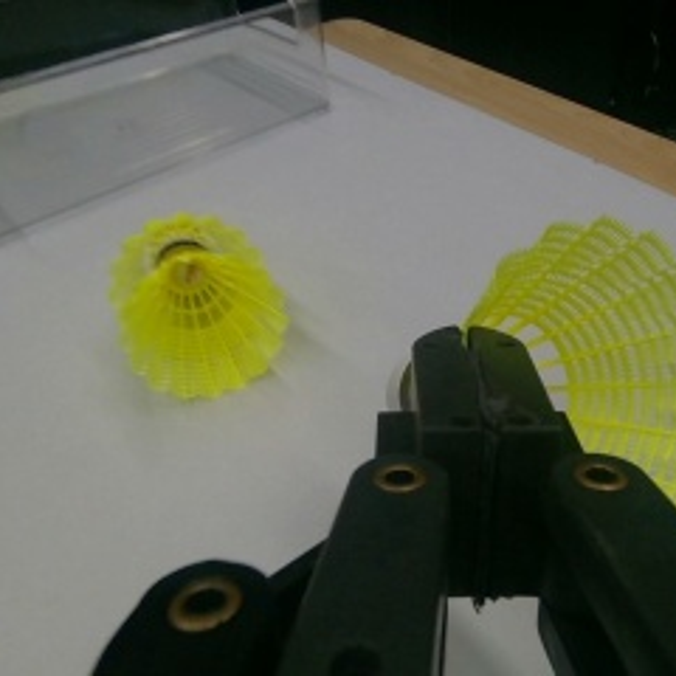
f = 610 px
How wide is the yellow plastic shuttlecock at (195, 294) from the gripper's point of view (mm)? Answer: Around 63 millimetres, I'd say.
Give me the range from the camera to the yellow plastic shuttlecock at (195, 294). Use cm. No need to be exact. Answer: Close to 27 centimetres.
